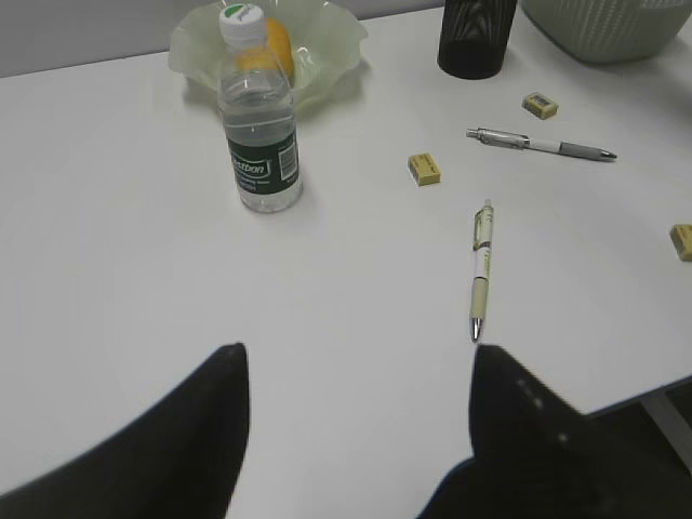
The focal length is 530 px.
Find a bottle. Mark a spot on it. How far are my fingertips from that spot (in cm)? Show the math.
Where the fingertips would meet: pixel (358, 396), depth ≈ 12.0 cm
Bottle: pixel (255, 97), depth ≈ 40.1 cm
Forward = object depth − fingertip depth = 40.1 − 12.0 = 28.1 cm
Right of the fingertips ≈ -7.1 cm
Down from the fingertips ≈ -14.2 cm
Distance = √(forward² + right² + down²) = √(28.1² + (-7.1)² + (-14.2)²) = 32.3 cm
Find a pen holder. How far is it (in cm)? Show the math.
Position in the image: (477, 26)
Edges: (442, 32), (506, 41)
Size in the image = √((506 − 442)² + (41 − 32)²) = 65 px
Real size ≈ 7.2 cm
Distance from the camera = focal length × real size ÷ size in the image = 530 × 7.2 ÷ 65 = 58.7 cm
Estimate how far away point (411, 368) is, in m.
0.377
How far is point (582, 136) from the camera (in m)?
0.550
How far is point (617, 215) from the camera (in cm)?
47.5
